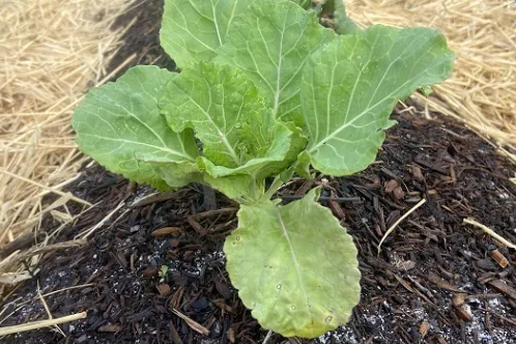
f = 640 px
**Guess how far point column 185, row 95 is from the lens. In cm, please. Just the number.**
52.4

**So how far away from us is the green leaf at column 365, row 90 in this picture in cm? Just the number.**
52.6

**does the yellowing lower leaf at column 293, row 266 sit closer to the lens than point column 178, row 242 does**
Yes.

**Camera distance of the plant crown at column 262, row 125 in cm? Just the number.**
53.3

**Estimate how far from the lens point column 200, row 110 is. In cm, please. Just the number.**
53.1

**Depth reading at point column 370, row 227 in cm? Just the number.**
59.8

